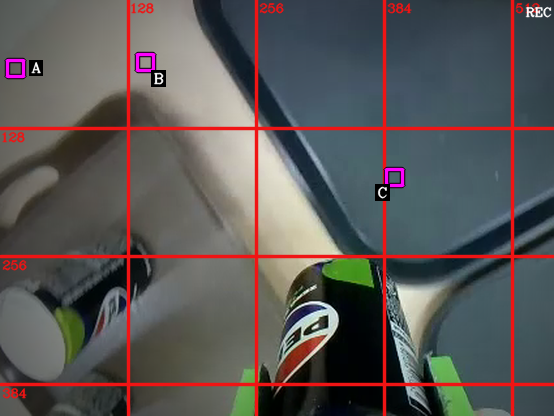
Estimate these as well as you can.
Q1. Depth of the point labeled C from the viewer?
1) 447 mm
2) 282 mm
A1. 2)

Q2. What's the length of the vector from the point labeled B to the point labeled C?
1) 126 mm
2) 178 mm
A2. 2)

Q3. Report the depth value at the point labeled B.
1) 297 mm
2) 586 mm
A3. 1)

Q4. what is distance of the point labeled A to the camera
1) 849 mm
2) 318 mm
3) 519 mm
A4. 2)

